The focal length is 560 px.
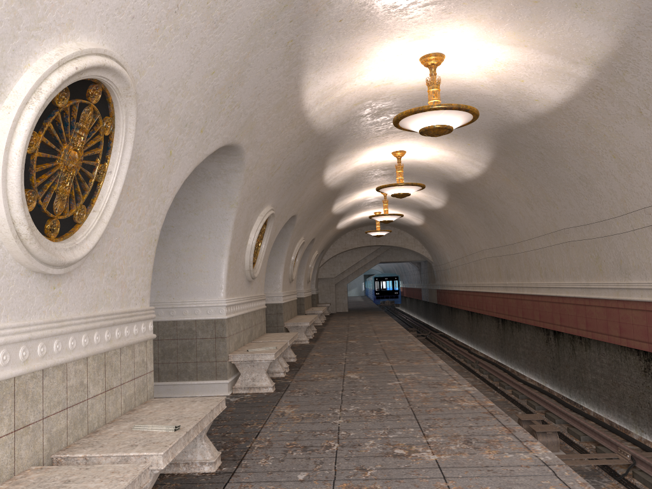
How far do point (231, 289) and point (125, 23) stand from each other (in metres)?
4.99

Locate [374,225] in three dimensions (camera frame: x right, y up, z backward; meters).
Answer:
(2.23, 0.89, -25.84)

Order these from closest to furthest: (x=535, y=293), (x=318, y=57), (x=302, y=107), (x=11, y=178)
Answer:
1. (x=11, y=178)
2. (x=318, y=57)
3. (x=302, y=107)
4. (x=535, y=293)

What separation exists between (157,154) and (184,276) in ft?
11.2

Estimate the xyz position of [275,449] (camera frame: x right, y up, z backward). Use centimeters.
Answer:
(-42, -171, -472)

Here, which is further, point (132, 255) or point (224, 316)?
point (224, 316)

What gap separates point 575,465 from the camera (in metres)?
7.43

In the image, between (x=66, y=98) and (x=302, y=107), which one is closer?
(x=66, y=98)

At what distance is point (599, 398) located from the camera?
9.42m

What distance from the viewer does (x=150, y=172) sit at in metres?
4.17

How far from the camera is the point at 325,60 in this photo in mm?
5856

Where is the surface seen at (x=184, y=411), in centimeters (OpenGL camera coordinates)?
(-99, -117, -397)

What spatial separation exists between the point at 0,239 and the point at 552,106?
669 cm

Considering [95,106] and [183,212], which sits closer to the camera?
[95,106]

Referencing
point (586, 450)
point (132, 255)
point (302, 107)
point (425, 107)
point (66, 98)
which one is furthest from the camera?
point (586, 450)

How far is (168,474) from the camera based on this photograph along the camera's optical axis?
417 centimetres

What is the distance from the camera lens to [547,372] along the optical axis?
11.9 metres

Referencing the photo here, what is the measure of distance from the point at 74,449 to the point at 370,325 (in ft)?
51.4

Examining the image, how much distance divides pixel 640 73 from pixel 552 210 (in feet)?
15.1

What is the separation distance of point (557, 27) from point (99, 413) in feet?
17.6

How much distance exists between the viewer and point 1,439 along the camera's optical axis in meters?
2.60

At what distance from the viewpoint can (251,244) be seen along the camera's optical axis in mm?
8412

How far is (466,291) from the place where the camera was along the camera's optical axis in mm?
19527
